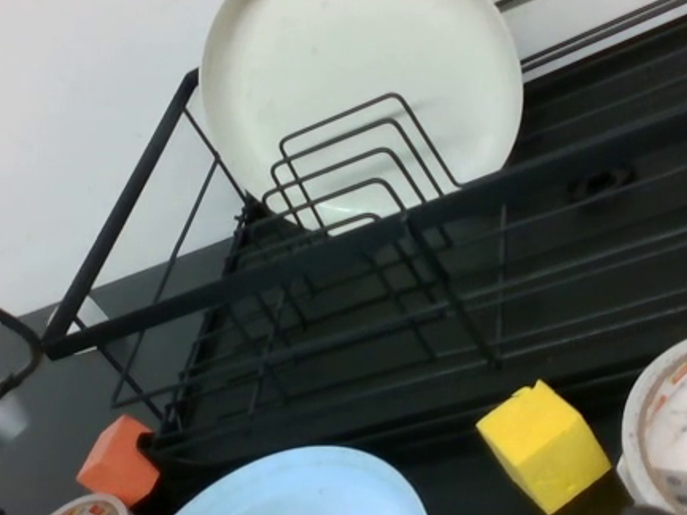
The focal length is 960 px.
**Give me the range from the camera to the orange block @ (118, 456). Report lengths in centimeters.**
approximately 56.7 cm

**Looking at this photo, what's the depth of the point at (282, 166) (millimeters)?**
approximately 628 mm

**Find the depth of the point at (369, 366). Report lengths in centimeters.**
approximately 55.6 cm

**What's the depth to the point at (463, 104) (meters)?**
approximately 0.586 m

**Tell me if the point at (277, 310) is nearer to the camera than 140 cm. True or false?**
true

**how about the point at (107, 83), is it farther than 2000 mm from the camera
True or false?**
false

